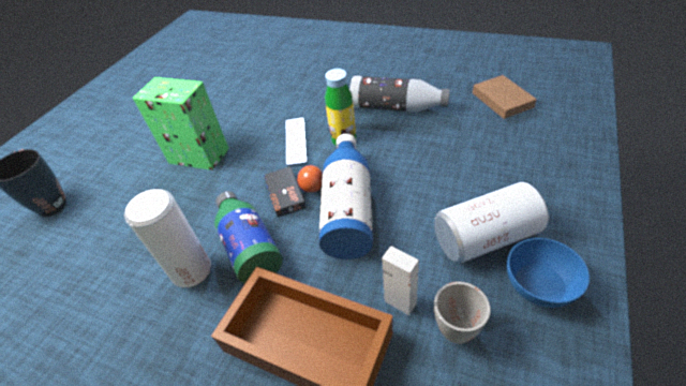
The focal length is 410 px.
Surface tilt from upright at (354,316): 1°
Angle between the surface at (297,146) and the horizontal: 0°
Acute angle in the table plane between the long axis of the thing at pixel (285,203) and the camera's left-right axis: 71°
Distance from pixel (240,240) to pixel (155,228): 3.9 inches
